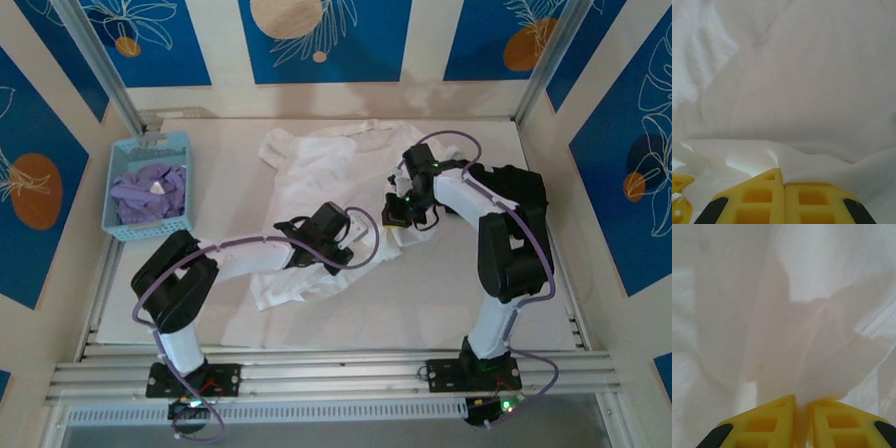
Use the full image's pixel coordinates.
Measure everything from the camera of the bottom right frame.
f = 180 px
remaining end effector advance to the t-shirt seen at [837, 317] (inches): 2.2
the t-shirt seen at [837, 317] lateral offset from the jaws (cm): 2.5 right
